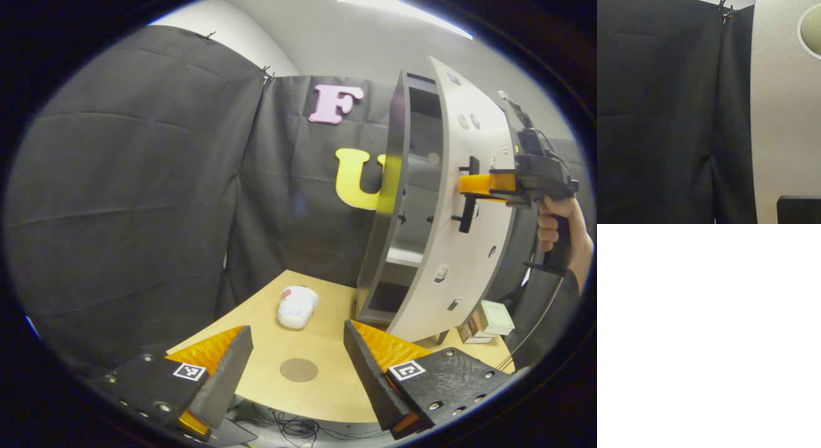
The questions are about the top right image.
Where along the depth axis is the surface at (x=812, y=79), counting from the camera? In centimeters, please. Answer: It's about 12.3 centimeters away.
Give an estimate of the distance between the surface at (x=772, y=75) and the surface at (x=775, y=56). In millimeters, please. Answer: Just about 14 millimeters.
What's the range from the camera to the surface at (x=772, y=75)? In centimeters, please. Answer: About 13.5 centimeters.
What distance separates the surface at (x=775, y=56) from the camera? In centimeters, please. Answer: About 13.6 centimeters.
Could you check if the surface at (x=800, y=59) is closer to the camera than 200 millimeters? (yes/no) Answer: Yes
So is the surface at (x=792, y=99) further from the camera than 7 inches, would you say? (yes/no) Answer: No
